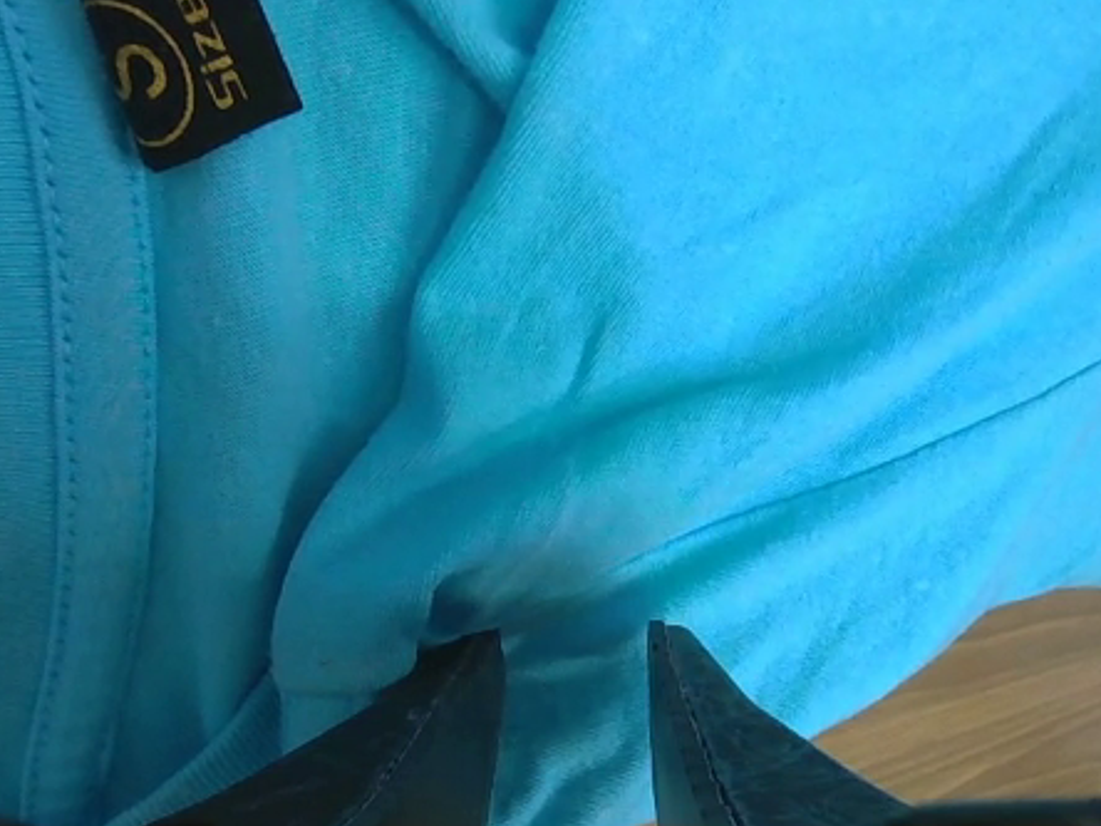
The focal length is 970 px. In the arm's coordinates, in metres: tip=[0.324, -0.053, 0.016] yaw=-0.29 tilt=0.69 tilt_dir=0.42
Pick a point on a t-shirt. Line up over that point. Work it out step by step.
T-shirt: at (807, 296)
Going straight down, the gripper lands at: (563, 635)
Offset right in the picture ≈ 0.042 m
Offset up in the picture ≈ 0.048 m
Picture right, in the arm's axes = (cos(yaw), sin(yaw)) = (cos(-0.29), sin(-0.29)) = (0.958, -0.286)
Picture up, in the arm's axes = (-sin(yaw), cos(yaw)) = (0.286, 0.958)
Move = offset right * picture right + offset up * picture up = 0.042 * (0.958, -0.286) + 0.048 * (0.286, 0.958) = (0.054, 0.034) m
New position = tip + move = (0.324, -0.053) + (0.054, 0.034) = (0.378, -0.019) m
Distance to move = sqrt(0.054^2 + 0.034^2) = 0.064 m
Lined up already (within 0.02 m)? 0.064 >= 0.02, so no
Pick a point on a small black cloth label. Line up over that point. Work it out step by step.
Small black cloth label: at (194, 63)
Going straight down, the gripper lands at: (563, 635)
Offset right in the picture ≈ -0.040 m
Offset up in the picture ≈ 0.081 m
Picture right, in the arm's axes = (cos(yaw), sin(yaw)) = (cos(-0.29), sin(-0.29)) = (0.958, -0.286)
Picture up, in the arm's axes = (-sin(yaw), cos(yaw)) = (0.286, 0.958)
Move = offset right * picture right + offset up * picture up = -0.040 * (0.958, -0.286) + 0.081 * (0.286, 0.958) = (-0.015, 0.089) m
New position = tip + move = (0.324, -0.053) + (-0.015, 0.089) = (0.309, 0.036) m
Distance to move = sqrt((-0.015)^2 + 0.089^2) = 0.090 m
Lined up already (within 0.02 m)? 0.090 >= 0.02, so no
